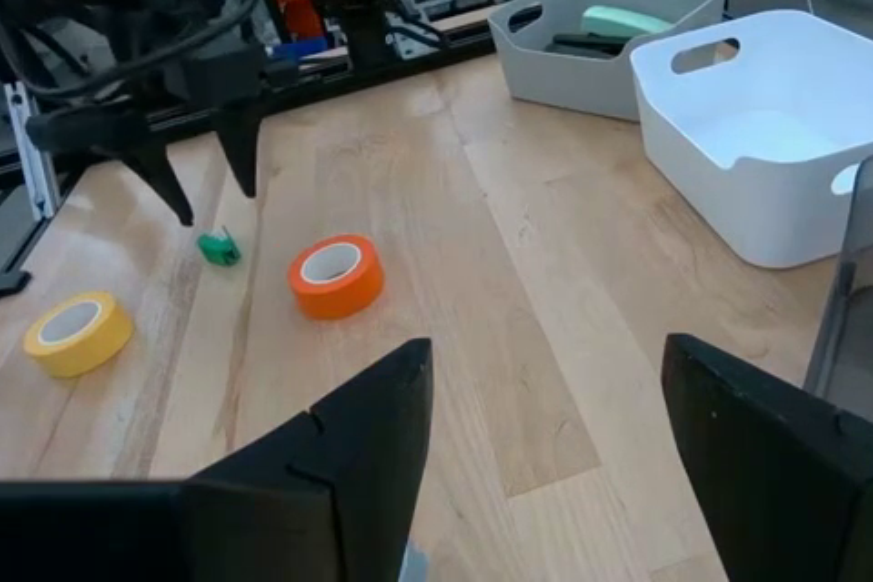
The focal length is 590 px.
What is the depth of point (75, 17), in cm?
34.6
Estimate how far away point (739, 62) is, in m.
0.461
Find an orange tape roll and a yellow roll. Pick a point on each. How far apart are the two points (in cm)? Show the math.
Orange tape roll: at (335, 271), depth ~ 40.7 cm
Yellow roll: at (80, 333), depth ~ 38.9 cm
Gap in the image plane ~ 17.2 cm
Depth gap = 40.7 - 38.9 = 1.8 cm
Total distance = sqrt(gap in the image plane**2 + depth gap**2) = sqrt(17.2**2 + 1.8**2) = 17.3 cm
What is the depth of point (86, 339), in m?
0.390
